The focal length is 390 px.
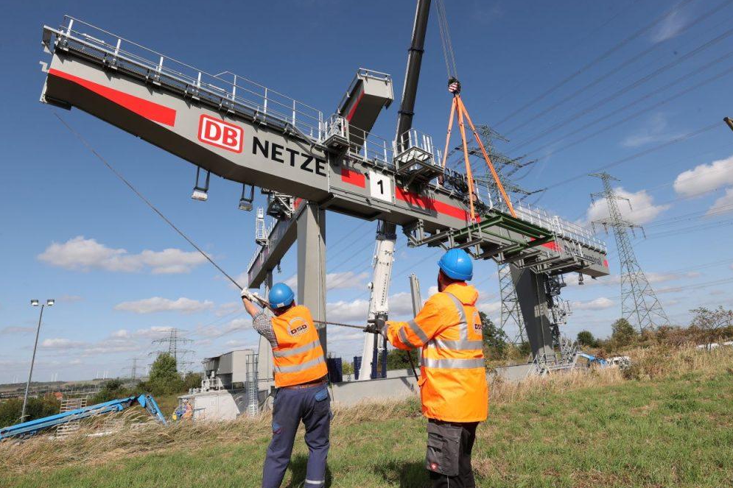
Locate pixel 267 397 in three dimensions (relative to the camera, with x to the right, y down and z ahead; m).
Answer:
(-3.20, 4.91, 12.90)

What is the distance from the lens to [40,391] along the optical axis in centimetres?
7942

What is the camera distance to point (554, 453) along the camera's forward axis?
4.73 meters

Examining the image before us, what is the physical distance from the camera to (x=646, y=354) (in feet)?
37.1

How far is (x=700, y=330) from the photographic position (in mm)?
16280

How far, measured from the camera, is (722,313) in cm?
1602

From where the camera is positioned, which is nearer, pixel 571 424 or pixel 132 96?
pixel 571 424

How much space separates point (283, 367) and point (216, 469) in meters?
2.44

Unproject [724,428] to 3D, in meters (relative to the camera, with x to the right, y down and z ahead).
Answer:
(4.37, 2.24, 4.86)

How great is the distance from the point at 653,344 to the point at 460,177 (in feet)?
31.1

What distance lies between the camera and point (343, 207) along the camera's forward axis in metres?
13.9

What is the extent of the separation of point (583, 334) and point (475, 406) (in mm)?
60670

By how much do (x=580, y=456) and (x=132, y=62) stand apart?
458 inches

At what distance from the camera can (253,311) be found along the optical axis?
4519mm

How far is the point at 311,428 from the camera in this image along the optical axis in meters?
4.18

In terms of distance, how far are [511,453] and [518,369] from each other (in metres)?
17.0

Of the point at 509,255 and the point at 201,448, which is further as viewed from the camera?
the point at 509,255

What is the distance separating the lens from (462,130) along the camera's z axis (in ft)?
57.6

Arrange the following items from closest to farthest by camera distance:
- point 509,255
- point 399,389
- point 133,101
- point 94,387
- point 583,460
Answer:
point 583,460
point 133,101
point 399,389
point 509,255
point 94,387

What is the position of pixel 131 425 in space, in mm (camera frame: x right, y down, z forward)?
(-4549, 3493, 7794)

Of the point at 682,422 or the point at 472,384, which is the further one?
the point at 682,422

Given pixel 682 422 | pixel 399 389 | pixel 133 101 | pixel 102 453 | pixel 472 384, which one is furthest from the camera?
pixel 399 389

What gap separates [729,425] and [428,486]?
13.2 ft
